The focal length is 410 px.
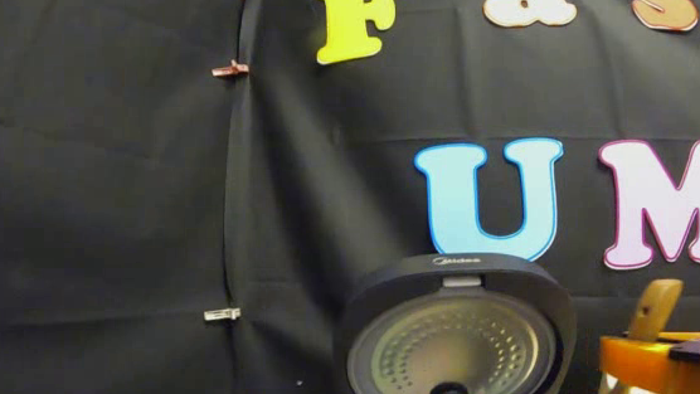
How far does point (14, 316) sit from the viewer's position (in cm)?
52.2

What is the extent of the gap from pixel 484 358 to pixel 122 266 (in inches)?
29.48

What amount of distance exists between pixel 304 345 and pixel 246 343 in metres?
0.168

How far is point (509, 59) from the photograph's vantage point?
889mm

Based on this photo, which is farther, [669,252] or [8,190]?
[669,252]

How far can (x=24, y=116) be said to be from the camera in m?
0.582

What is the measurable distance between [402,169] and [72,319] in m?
0.830

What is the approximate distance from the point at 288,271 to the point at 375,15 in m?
0.831

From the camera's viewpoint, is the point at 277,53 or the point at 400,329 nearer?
the point at 400,329

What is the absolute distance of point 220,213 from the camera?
1.047 metres

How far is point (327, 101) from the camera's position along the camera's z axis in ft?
3.458

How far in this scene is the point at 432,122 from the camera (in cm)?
94.4

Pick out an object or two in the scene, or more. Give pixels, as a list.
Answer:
- wooden spoon [656, 310]

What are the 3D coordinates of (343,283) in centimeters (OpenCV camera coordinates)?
(-1.7, 24.2, 96.7)

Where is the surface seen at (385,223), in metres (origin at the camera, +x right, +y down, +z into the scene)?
(0.087, 0.072, 0.968)

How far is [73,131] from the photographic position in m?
0.686

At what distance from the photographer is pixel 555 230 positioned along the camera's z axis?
0.812m
